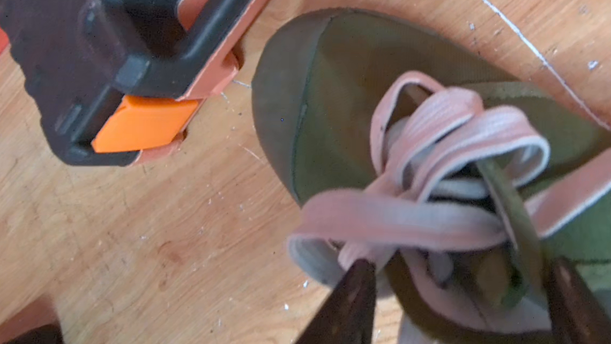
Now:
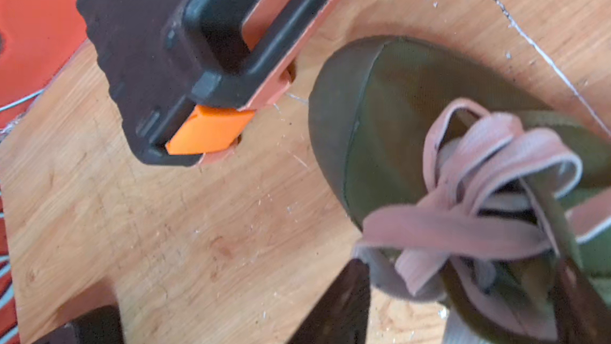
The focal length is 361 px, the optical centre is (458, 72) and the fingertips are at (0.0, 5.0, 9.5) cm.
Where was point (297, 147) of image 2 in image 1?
[248, 139]
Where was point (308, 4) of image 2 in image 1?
out of view
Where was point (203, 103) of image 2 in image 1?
[132, 93]
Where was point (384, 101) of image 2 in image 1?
[331, 80]
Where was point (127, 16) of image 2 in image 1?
[41, 0]
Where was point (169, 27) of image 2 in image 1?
[88, 8]
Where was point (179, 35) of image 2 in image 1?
[100, 17]
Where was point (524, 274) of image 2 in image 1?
[482, 265]
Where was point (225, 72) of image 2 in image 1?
[155, 56]
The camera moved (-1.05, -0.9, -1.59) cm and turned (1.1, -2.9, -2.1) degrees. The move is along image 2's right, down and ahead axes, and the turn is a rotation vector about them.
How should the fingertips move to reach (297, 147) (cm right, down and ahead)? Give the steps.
Same point in image 1: (248, 139)
Lens distortion: small
With the camera's turn undone = (248, 139) rotated by (-1.1, 2.9, 2.1) degrees = (269, 137)
Shift in x = 269 - 297 = -28 px
Pixels from centre = 269 - 458 = -189 px
Depth = (focal length * move right - pixels from centre * move ahead) / shift = (361 * (-1.05) - (-189) * (-1.59)) / (-28) = (-379.05 - 300.51) / (-28) = -679.56 / (-28) = 24.3 cm
Right of the camera ≈ -10.8 cm
Down from the camera ≈ 4.8 cm
From the fingertips = (right, down, depth) - fingertips = (-10.8, 4.8, 24.3) - (0.0, 5.0, 9.5) = (-10.8, -0.2, 14.8) cm
Between the fingers? no
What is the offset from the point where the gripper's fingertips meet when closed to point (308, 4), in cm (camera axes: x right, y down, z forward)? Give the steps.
Same point in image 1: out of view, so can't triangulate
Estimated depth ≈ 20.1 cm
Right of the camera ≈ -8.3 cm
Down from the camera ≈ -3.5 cm
From the fingertips = (right, down, depth) - fingertips = (-8.3, -3.5, 20.1) - (0.0, 5.0, 9.5) = (-8.3, -8.5, 10.6) cm
Between the fingers? no
